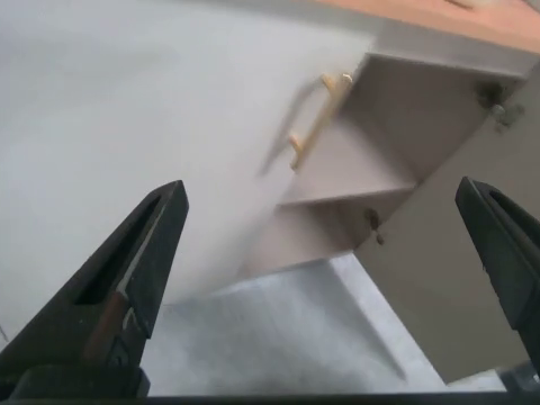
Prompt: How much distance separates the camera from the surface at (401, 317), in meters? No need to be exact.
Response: 0.95 m

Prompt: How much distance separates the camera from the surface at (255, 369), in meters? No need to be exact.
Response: 0.87 m

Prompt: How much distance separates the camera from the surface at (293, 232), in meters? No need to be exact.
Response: 0.96 m

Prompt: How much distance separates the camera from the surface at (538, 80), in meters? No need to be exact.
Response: 0.57 m

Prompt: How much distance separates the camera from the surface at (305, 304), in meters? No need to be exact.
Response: 1.02 m

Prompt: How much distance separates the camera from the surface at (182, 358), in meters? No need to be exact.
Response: 0.83 m

